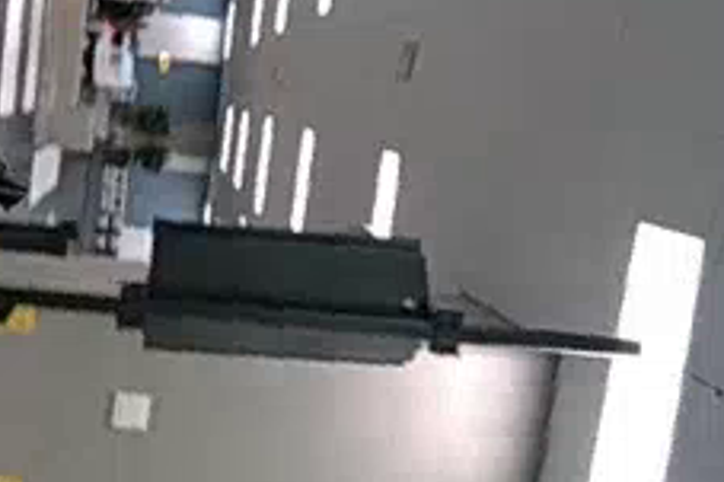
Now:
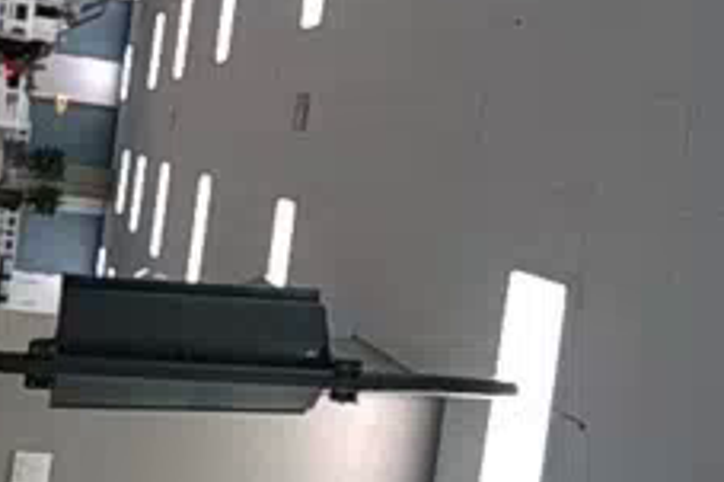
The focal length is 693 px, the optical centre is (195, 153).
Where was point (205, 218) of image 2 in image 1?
[308, 173]
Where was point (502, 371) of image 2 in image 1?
[624, 330]
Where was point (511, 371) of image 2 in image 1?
[635, 330]
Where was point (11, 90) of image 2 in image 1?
[115, 50]
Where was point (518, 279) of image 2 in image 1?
[645, 231]
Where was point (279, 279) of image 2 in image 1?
[381, 231]
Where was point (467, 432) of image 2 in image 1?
[583, 392]
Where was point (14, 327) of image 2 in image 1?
[111, 271]
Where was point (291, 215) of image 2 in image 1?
[396, 167]
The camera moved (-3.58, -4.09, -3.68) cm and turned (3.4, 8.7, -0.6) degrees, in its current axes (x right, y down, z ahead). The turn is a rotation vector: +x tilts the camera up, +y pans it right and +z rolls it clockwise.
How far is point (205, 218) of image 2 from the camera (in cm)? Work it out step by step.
Same point in image 1: (308, 173)
Lens distortion: small
Without the rotation = (308, 173) rotated by (-3.4, -8.7, 0.6) degrees = (202, 214)
Parallax in y = 214 - 218 = -4 px, too small to triangulate
Depth by eye: about 665.7 cm
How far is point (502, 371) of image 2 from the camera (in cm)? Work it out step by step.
Same point in image 1: (624, 330)
Lens distortion: small
Without the rotation = (624, 330) rotated by (-3.4, -8.7, 0.6) degrees = (494, 363)
Parallax in x = 494 - 502 = -8 px, too small to triangulate
Depth by eye: about 233.7 cm
